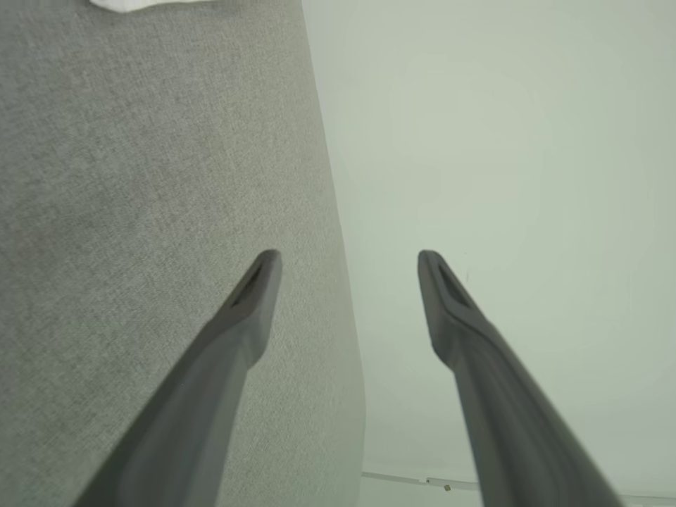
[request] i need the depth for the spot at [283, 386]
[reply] 29.3cm
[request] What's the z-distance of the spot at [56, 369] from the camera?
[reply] 12.1cm
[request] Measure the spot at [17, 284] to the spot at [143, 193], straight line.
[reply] 6.0cm
